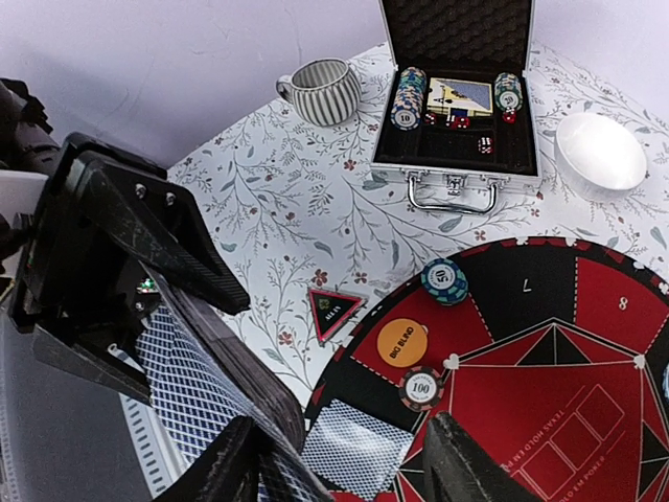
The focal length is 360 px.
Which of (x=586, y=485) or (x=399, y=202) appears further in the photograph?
(x=399, y=202)

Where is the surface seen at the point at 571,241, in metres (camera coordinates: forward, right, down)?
(0.335, 0.259, -0.009)

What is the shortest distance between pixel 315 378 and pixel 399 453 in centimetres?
11.2

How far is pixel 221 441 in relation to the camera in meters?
0.075

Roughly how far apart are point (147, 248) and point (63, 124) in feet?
1.845

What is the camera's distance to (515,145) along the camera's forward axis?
40.1 cm

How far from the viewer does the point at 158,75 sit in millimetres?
500

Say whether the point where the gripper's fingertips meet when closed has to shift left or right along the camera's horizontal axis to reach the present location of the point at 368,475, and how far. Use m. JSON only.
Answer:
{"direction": "right", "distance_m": 0.028}

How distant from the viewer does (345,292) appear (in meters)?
0.378

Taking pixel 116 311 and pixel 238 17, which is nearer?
pixel 116 311

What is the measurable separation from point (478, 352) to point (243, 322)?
0.832 feet

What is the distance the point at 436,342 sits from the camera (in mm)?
326

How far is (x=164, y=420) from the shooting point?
0.109 meters

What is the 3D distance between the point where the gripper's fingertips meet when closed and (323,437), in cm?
24.6

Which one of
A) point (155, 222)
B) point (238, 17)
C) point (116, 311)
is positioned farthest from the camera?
point (238, 17)

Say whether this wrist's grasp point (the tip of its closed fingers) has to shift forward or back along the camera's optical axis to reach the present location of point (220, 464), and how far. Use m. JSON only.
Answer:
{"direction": "back", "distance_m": 0.027}

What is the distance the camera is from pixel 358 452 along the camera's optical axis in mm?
291

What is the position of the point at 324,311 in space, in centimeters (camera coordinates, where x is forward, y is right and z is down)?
(37.1, -1.2, 6.5)

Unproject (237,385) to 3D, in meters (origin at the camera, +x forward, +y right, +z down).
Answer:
(0.081, -0.024, 0.033)

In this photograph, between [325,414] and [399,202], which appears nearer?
[325,414]

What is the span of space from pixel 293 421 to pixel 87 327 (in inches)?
4.62

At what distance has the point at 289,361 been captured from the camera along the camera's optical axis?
356 millimetres

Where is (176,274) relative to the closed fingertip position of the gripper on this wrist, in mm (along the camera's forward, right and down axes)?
(23, -58, -43)

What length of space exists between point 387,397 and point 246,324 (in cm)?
17.6

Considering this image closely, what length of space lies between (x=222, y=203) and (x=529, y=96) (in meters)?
0.455

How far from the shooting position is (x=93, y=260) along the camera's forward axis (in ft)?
0.458

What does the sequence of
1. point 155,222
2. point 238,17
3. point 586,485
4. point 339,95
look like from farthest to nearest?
point 238,17, point 339,95, point 586,485, point 155,222
